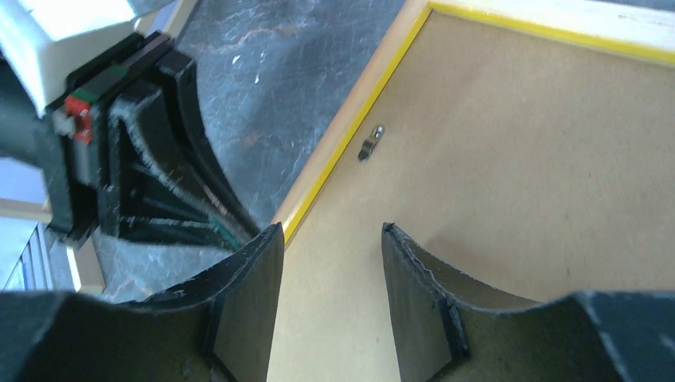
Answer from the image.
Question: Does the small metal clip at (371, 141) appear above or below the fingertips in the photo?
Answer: above

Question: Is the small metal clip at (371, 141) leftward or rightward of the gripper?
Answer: right

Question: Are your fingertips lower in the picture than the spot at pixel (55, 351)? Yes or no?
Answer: no

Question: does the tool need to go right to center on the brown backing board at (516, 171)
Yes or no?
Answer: yes

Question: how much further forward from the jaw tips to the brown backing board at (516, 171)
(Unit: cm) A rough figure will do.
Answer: 3

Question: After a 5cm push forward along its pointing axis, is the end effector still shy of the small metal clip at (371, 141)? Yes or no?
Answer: yes

